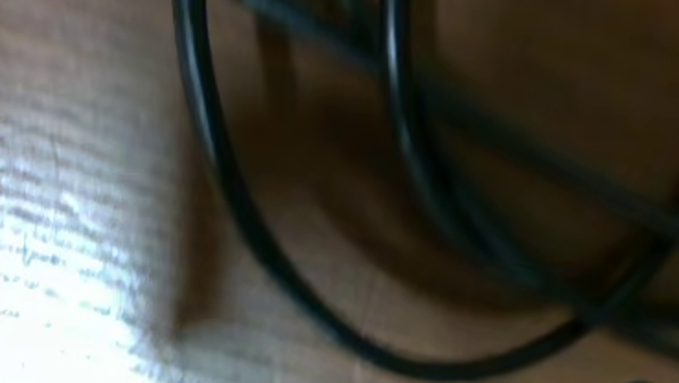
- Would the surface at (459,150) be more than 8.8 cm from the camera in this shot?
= yep
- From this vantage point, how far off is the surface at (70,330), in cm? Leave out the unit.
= 11.2
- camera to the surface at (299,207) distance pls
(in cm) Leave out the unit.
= 11.2
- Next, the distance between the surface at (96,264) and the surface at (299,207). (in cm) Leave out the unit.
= 3.9
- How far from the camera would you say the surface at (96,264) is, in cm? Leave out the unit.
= 11.0
